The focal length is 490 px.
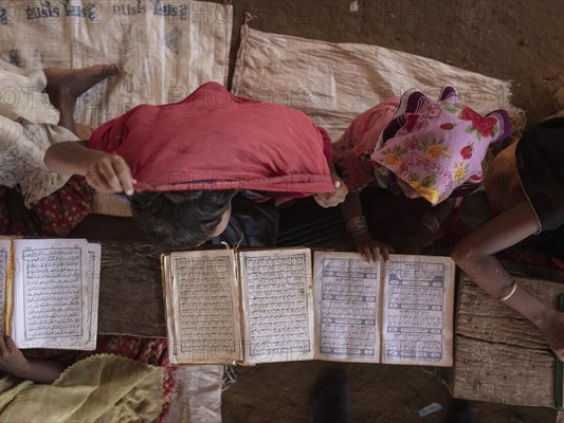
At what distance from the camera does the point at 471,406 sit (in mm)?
1939

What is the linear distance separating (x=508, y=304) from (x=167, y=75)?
4.81 ft

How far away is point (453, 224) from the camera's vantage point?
163 cm

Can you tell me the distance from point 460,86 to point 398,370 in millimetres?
1155

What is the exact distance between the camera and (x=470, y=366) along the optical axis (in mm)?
1462

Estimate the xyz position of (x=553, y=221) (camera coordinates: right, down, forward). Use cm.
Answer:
(69, 3, 126)

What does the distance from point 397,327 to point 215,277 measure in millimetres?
558

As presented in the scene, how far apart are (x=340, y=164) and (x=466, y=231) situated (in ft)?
1.71

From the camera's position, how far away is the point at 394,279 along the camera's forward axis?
1.46 metres

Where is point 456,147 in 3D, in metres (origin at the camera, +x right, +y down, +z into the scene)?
(0.41, -0.15, 1.18)

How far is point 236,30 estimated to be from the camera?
200 cm

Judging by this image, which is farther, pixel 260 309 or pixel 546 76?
pixel 546 76

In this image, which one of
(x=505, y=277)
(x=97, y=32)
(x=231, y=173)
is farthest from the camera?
(x=97, y=32)

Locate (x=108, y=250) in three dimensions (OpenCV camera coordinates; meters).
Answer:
(-0.53, 0.12, 1.49)

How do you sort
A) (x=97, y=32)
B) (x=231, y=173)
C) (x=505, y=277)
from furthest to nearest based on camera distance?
(x=97, y=32)
(x=505, y=277)
(x=231, y=173)

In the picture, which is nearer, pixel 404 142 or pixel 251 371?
pixel 404 142

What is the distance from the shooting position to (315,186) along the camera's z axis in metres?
1.24

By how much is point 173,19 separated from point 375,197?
1082 millimetres

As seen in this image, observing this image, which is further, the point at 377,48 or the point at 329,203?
the point at 377,48

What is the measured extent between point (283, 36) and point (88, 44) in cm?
78

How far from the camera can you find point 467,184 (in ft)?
4.43

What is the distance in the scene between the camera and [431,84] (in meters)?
1.97

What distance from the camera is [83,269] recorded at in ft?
4.79
